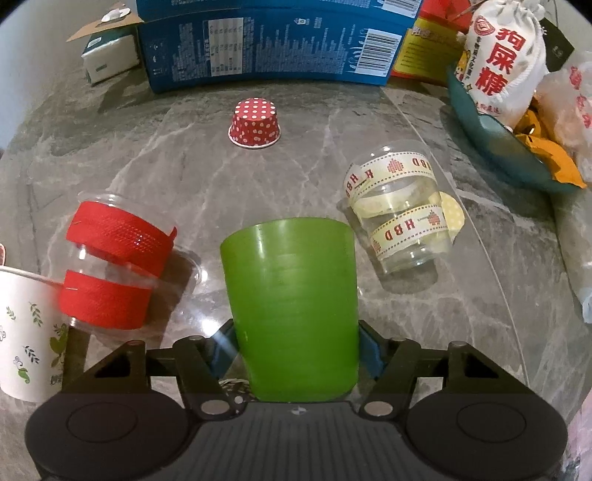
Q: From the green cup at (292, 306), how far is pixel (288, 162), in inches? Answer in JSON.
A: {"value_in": 6.1}
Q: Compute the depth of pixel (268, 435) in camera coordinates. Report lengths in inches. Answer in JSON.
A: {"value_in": 2.0}
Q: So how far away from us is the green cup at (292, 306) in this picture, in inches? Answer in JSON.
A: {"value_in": 4.3}
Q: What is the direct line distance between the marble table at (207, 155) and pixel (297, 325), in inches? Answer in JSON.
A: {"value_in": 7.1}
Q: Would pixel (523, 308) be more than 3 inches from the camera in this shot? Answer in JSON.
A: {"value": true}
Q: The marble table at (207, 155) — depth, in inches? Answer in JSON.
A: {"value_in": 8.7}
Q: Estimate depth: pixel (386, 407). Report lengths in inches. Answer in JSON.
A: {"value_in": 2.3}
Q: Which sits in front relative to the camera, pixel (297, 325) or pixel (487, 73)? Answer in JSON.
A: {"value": "pixel (297, 325)"}
